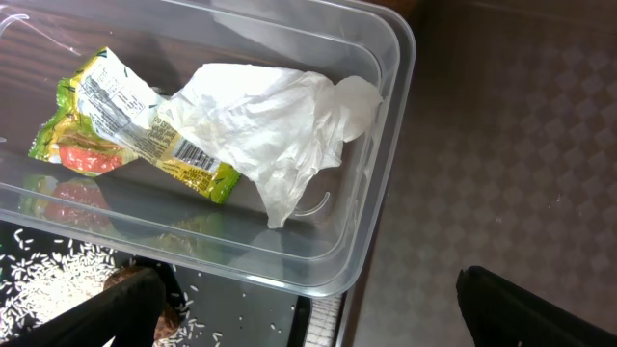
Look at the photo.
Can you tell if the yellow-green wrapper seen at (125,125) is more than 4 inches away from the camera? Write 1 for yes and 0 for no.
1
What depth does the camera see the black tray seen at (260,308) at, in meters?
It's 0.238 meters away.
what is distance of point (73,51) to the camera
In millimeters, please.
It's 239 millimeters away.
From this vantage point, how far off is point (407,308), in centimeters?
23.1 centimeters.
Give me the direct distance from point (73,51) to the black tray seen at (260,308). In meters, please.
It's about 0.245 meters.
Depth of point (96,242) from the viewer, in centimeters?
About 14.3 centimeters from the camera.
